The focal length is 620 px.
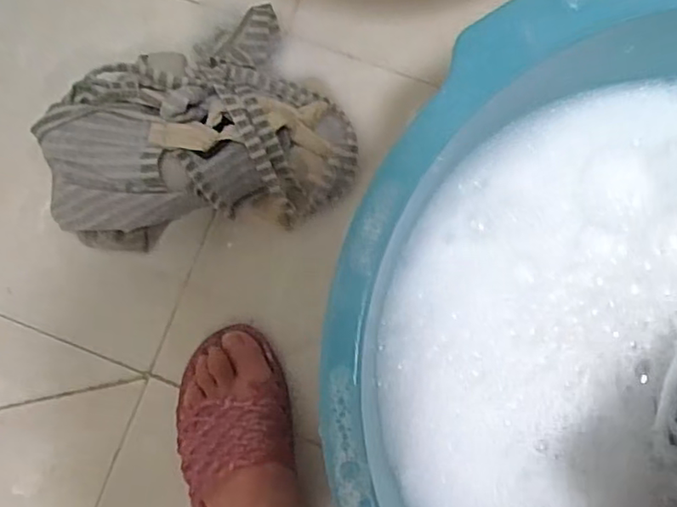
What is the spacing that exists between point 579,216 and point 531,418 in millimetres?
122

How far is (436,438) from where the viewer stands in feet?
1.171

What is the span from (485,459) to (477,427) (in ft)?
0.060

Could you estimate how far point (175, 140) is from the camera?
426mm

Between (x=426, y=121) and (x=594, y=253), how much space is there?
14.2cm

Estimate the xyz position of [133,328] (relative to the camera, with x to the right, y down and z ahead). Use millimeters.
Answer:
(-163, 60, 493)

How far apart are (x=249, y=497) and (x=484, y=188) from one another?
0.249m

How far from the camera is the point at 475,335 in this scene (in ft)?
1.207

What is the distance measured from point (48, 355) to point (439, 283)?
0.318 metres

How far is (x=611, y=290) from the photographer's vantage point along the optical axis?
14.24 inches

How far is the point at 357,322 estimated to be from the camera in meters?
0.291

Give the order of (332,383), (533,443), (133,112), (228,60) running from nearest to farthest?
1. (332,383)
2. (533,443)
3. (133,112)
4. (228,60)

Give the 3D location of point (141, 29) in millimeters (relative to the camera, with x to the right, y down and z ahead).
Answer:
(-161, -184, 505)

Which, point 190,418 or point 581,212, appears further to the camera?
point 190,418

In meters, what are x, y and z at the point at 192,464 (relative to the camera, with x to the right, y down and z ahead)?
(-0.105, 0.151, 0.445)

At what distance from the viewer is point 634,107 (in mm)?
370

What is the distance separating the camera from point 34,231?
480 mm

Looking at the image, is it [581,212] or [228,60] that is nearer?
[581,212]

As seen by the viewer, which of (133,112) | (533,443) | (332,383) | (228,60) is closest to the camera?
(332,383)

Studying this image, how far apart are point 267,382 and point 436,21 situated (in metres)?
0.320

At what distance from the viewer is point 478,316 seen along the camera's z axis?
368 millimetres

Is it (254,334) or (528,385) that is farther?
(254,334)

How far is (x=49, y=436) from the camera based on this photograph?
0.488 metres
